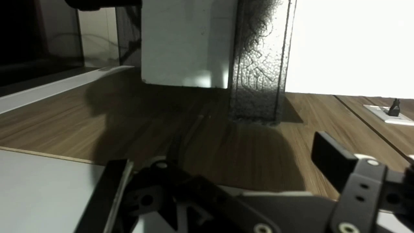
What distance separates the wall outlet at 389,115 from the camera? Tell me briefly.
Depth: 67.1 centimeters.
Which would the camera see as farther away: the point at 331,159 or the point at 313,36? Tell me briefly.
It's the point at 313,36.
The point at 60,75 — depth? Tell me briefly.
About 103.7 centimeters.
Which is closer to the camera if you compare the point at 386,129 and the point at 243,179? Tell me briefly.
Closer: the point at 243,179
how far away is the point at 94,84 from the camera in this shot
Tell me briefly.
Roughly 87.8 centimeters from the viewpoint.
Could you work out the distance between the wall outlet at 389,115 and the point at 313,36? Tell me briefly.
roughly 61.7 centimeters
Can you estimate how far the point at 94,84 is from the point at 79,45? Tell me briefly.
I get 57.8 centimeters.
